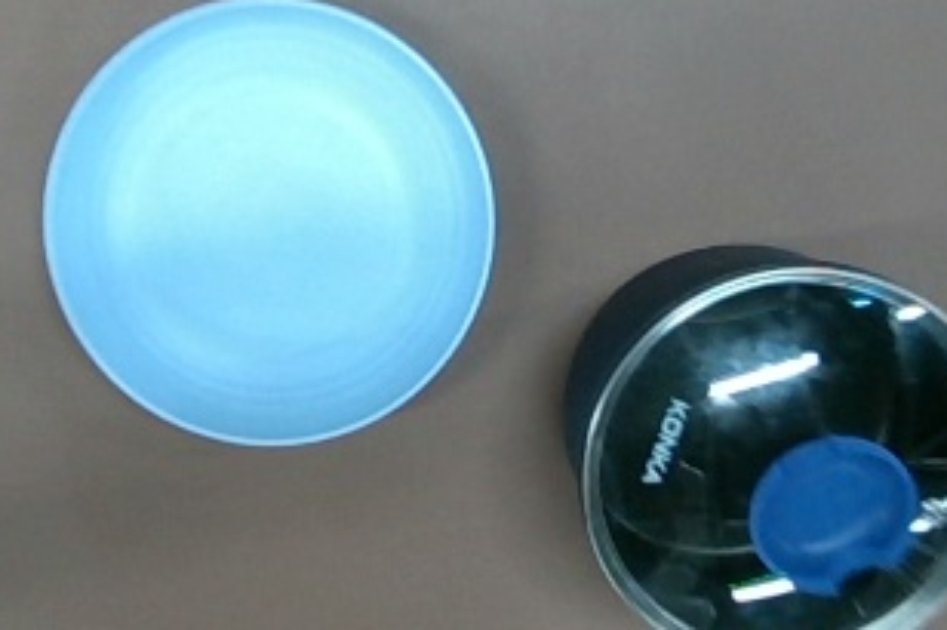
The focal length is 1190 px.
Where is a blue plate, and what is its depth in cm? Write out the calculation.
Location: (272, 222)
Opposite edges: (44, 222), (496, 222)
Span in the image = 496 - 44 = 452 px
True span ~ 20.2 cm
Distance from the camera = focal length * true span / span in the image = 1190 * 20.2 / 452 = 53.2 cm
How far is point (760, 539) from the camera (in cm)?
47.1
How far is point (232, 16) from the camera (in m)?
0.527
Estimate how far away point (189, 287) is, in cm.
55.8
